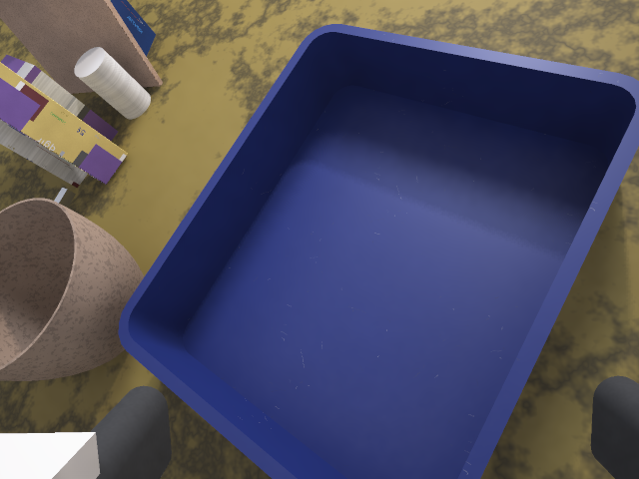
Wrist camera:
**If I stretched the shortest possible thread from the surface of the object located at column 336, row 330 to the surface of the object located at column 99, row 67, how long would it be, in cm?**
21.6

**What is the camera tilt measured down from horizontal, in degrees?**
60

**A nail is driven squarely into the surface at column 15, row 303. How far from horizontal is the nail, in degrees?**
12

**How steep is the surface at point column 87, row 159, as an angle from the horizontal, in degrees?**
78

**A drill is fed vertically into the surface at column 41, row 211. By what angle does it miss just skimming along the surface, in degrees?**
1

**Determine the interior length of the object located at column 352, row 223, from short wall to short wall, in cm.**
27.6

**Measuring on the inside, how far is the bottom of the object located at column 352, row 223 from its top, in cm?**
6.2

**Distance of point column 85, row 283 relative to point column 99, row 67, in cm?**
25.2

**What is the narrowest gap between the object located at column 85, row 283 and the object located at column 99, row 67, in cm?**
16.0

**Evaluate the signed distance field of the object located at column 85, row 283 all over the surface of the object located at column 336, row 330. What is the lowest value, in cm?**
2.7

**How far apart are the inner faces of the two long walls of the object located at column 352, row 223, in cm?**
22.9

